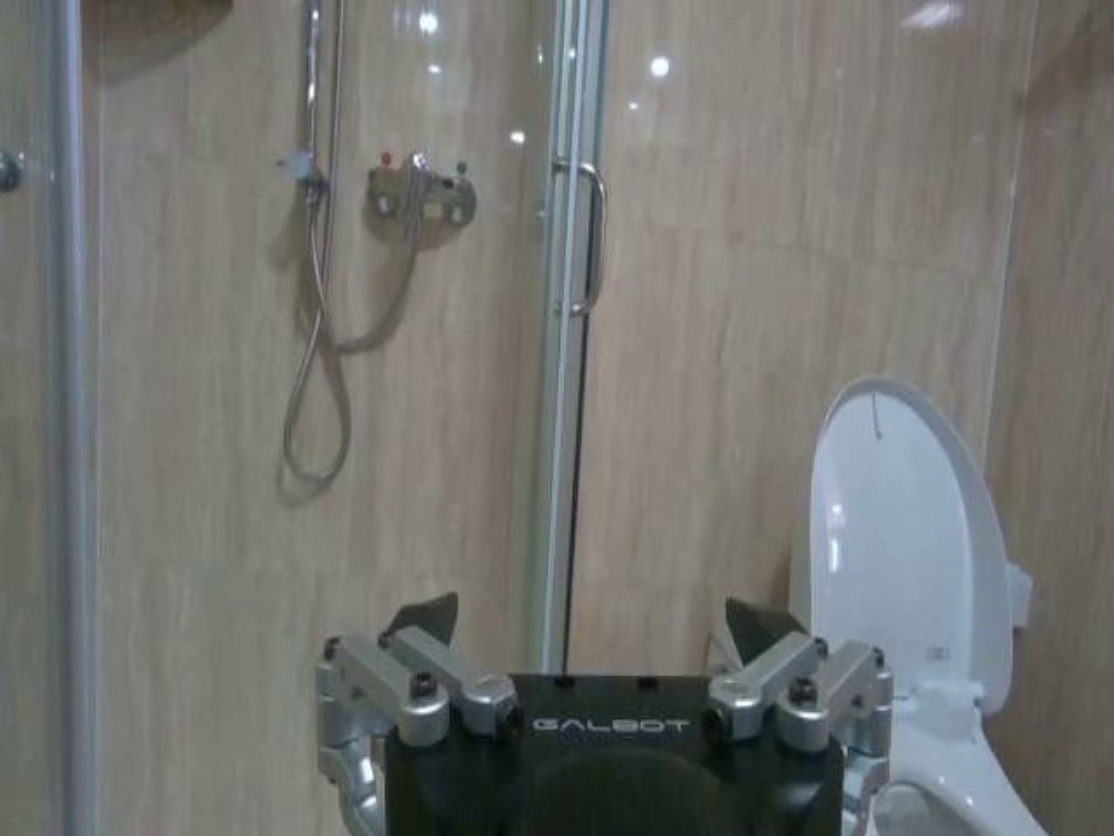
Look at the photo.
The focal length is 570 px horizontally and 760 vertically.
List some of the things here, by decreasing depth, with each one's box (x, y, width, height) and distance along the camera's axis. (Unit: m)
1. metal shower hose: [284, 0, 144, 489]; 1.062 m
2. white toilet: [790, 378, 254, 458]; 1.038 m
3. metal door handle: [554, 157, 53, 160]; 0.788 m
4. glass shower door: [515, 0, 92, 671]; 0.772 m

